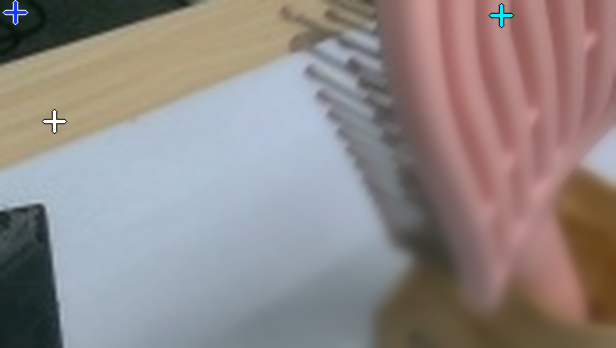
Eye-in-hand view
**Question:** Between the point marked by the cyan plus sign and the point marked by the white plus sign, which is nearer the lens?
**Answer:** point marked by the cyan plus sign

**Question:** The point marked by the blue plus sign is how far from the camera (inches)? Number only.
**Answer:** 65.2

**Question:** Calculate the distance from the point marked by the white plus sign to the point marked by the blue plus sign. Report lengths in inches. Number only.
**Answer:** 54.9

